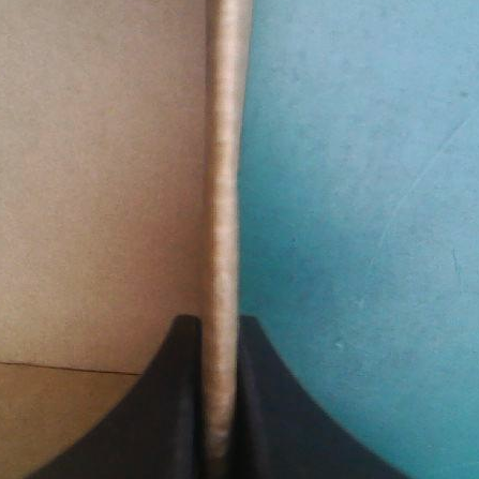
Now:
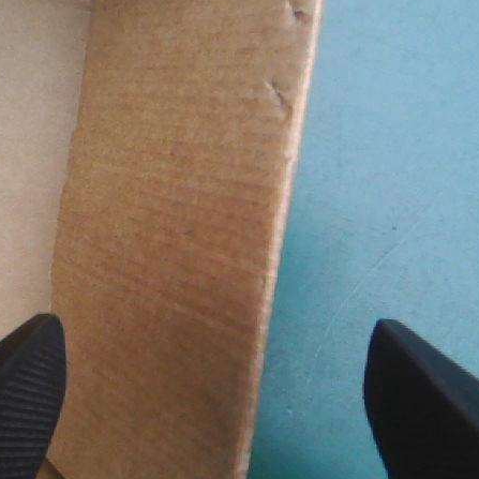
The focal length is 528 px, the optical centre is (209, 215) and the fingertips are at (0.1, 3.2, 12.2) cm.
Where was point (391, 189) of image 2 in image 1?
[458, 40]
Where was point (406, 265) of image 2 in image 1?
out of view
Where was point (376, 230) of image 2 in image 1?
[440, 100]
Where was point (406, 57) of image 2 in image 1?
out of view
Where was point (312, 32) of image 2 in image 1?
out of view
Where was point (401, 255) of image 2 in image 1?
[475, 130]
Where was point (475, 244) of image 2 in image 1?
out of view
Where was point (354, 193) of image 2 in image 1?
[406, 51]
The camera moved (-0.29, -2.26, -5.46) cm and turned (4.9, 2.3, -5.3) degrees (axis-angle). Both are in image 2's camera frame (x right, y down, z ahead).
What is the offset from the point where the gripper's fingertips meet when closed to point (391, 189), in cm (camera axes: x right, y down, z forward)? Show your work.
Same point in image 1: (458, 40)
Lens distortion: small
With the camera's turn undone = (458, 40) rotated by (-4.9, -2.3, 5.3) degrees = (440, 113)
Parallax in y = 113 - 189 = -76 px
Pixels from centre = 113 - 215 = -102 px
Depth = (focal length * move down - pixels from centre * move ahead) / parallax = (528 * (-2.26) - (-102) * (-5.46)) / (-76) = (-1193.28 - 556.92) / (-76) = -1750.2 / (-76) = 23.0 cm
Right of the camera = (x - centre x) * depth / focal length = (391 - 209) * 23.0 / 528 = 7.9 cm
Down from the camera = (y - centre y) * depth / focal length = (189 - 215) * 23.0 / 528 = -1.1 cm
Offset = (right, down, depth) - fingertips = (7.9, -1.1, 23.0) - (0.1, 3.2, 12.2) = (7.8, -4.3, 10.8) cm
Between the fingers? no
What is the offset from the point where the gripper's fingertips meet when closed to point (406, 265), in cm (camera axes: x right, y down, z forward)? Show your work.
Same point in image 1: out of view, so can't triangulate
Estimated depth ≈ 23.4 cm
Right of the camera = (x - centre x) * depth / focal length = (406 - 209) * 23.4 / 528 = 8.7 cm
Down from the camera = (y - centre y) * depth / focal length = (265 - 215) * 23.4 / 528 = 2.2 cm
Offset = (right, down, depth) - fingertips = (8.7, 2.2, 23.4) - (0.1, 3.2, 12.2) = (8.6, -1.0, 11.2) cm
Between the fingers? no
